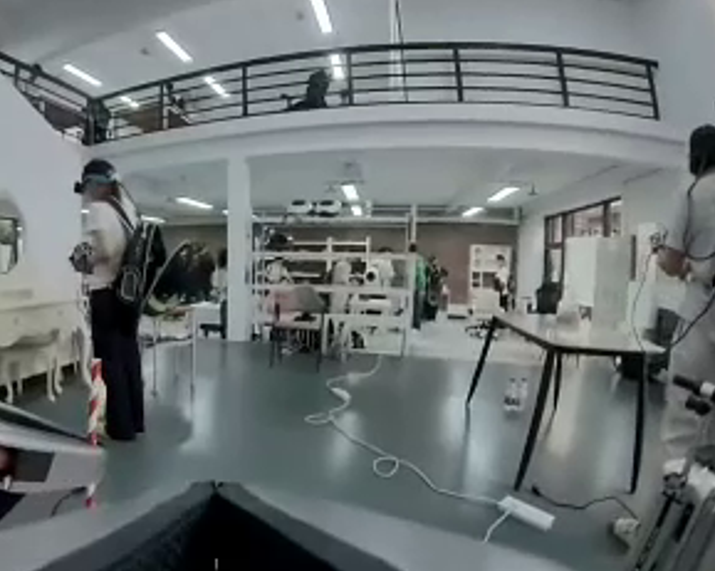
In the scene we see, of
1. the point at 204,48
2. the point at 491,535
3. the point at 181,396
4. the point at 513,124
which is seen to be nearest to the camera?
the point at 491,535

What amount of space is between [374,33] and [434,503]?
8369 millimetres

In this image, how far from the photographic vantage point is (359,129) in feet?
15.677

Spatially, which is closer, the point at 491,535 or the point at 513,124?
the point at 491,535

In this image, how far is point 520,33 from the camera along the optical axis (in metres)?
5.153

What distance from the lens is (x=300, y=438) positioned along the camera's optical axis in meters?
2.351

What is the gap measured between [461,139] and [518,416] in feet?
10.582

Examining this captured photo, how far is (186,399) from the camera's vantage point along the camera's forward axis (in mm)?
2804

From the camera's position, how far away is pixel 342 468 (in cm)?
203.1

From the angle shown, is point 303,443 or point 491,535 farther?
point 303,443

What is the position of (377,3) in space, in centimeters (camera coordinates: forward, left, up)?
(637.2, -71.6, 520.4)

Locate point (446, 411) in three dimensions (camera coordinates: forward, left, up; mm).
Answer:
(3125, -765, -1015)

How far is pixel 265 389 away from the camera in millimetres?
3272

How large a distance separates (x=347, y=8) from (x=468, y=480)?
7.827m

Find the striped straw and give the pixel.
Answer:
(97, 404)

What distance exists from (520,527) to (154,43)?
31.356 feet

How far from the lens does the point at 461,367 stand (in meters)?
4.759

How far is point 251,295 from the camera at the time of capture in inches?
207.85
